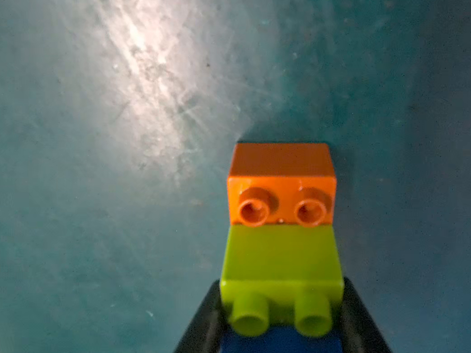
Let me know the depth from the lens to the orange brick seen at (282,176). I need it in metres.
I'd estimate 0.085 m.
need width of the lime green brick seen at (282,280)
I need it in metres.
Best guess: 0.031 m.
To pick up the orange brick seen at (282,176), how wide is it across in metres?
I'd put it at 0.030 m.
